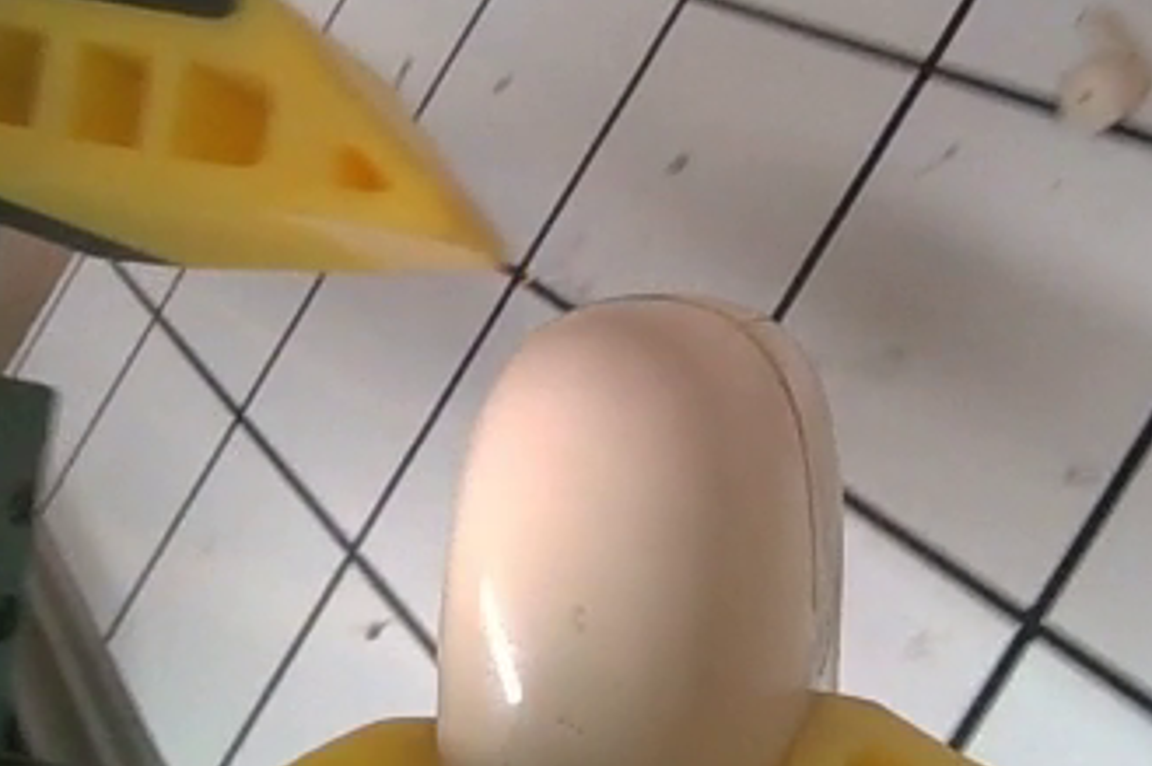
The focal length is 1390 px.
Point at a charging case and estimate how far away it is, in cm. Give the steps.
Location: (632, 624)
Edges: (440, 698), (807, 715)
Size in the image = sqrt((807 - 440)^2 + (715 - 698)^2) = 367 px
True size: about 2.2 cm
Distance from the camera = focal length * true size / size in the image = 1390 * 2.2 / 367 = 8.3 cm
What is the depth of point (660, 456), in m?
0.081
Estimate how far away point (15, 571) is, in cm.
18.7
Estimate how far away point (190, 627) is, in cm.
47.2
